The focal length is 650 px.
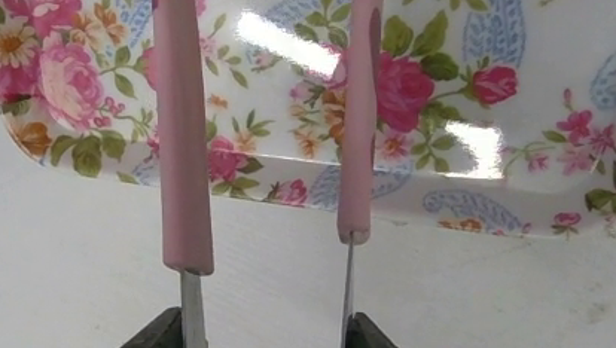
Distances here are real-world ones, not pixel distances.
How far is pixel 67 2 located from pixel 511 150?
0.155 metres

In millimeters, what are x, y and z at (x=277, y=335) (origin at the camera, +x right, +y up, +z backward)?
(-13, -67, -262)

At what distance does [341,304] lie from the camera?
0.249m

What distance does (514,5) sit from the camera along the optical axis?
0.629ft

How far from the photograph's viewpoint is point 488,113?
0.672 ft

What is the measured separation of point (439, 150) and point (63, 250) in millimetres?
163

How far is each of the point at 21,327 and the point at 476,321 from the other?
0.682 ft

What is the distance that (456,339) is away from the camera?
243mm

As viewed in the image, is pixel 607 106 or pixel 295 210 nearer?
pixel 607 106

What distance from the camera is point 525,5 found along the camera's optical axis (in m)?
0.191

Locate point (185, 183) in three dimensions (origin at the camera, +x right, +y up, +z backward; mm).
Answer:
(-29, -2, -150)

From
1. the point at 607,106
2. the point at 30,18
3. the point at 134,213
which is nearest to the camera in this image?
the point at 607,106

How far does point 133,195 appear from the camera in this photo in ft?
0.825

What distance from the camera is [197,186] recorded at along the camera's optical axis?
15.1 cm

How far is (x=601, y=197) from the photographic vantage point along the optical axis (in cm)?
19.9

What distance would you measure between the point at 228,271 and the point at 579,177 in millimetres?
133

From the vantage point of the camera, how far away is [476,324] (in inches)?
9.39

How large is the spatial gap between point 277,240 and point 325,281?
0.081 feet

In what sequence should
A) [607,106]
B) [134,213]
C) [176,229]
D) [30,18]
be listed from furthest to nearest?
[134,213] > [30,18] > [607,106] > [176,229]

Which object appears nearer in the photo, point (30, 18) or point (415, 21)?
point (415, 21)

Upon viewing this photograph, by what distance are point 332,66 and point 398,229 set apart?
63 millimetres

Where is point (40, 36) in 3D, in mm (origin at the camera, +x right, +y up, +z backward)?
(-94, 48, -230)
